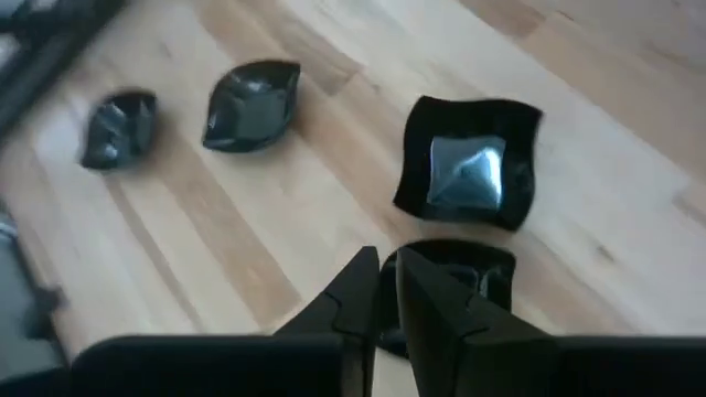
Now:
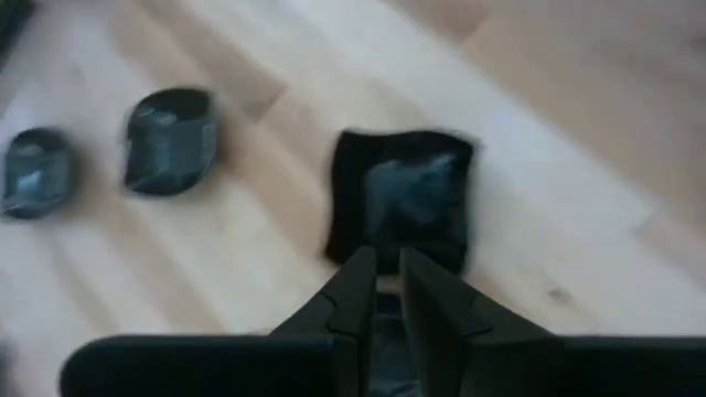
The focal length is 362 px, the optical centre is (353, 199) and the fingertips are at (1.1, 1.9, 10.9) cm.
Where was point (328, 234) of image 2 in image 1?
[396, 189]
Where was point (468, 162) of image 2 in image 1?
[534, 128]
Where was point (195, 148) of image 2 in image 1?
[275, 113]
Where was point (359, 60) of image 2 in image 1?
[430, 47]
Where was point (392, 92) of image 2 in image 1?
[459, 74]
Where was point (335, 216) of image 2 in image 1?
[404, 174]
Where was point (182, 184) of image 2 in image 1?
[257, 145]
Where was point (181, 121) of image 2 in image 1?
[266, 89]
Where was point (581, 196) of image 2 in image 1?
[624, 169]
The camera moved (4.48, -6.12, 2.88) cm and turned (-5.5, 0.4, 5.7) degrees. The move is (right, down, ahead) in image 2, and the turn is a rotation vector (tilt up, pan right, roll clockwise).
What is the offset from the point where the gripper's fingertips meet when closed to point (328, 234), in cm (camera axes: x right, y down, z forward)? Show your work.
In image 1: (396, 189)
Lens distortion: small
With the camera's turn undone = (396, 189) rotated by (5.5, -0.4, -5.7) degrees = (391, 150)
Shift in y = 150 - 234 = -84 px
Pixels from centre = 150 - 199 = -49 px
Depth = (focal length * move down - pixels from centre * move ahead) / shift = (362 * (-6.12) - (-49) * 2.88) / (-84) = (-2215.44 - (-141.12)) / (-84) = -2074.32 / (-84) = 24.7 cm
Right of the camera = (x - centre x) * depth / focal length = (328 - 353) * 24.7 / 362 = -1.7 cm
Down from the camera = (y - centre y) * depth / focal length = (234 - 199) * 24.7 / 362 = 2.4 cm
From the fingertips = (right, down, depth) - fingertips = (-1.7, 2.4, 24.7) - (1.1, 1.9, 10.9) = (-2.8, 0.5, 13.8) cm
Between the fingers? no
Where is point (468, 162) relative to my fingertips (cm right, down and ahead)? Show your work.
In image 1: (534, 128)
Lens distortion: small
With the camera's turn undone = (534, 128) rotated by (5.5, -0.4, -5.7) degrees = (526, 73)
Shift in y = 73 - 162 = -89 px
Pixels from centre = 73 - 199 = -126 px
Depth = (focal length * move down - pixels from centre * move ahead) / shift = (362 * (-6.12) - (-126) * 2.88) / (-89) = (-2215.44 - (-362.88)) / (-89) = -1852.56 / (-89) = 20.8 cm
Right of the camera = (x - centre x) * depth / focal length = (468 - 353) * 20.8 / 362 = 6.6 cm
Down from the camera = (y - centre y) * depth / focal length = (162 - 199) * 20.8 / 362 = -2.1 cm
From the fingertips = (right, down, depth) - fingertips = (6.6, -2.1, 20.8) - (1.1, 1.9, 10.9) = (5.5, -4.0, 9.9) cm
Between the fingers? no
